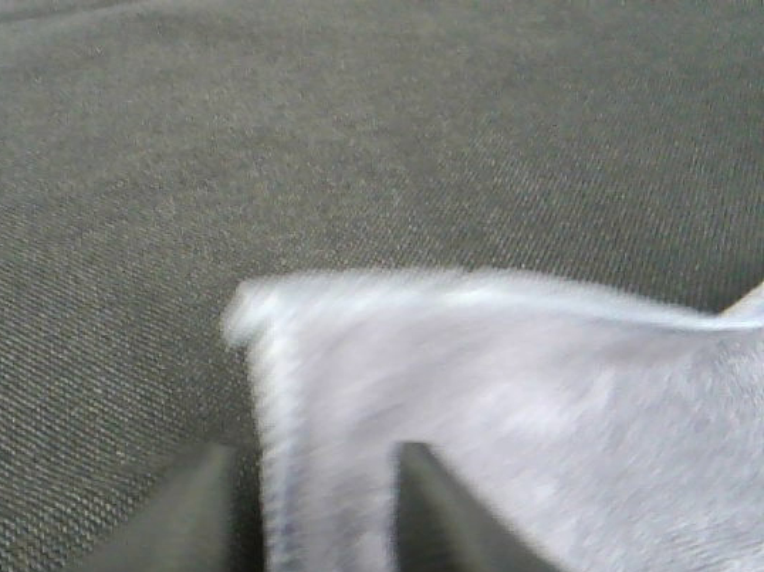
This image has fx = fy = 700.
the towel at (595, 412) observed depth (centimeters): 19
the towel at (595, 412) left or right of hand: right
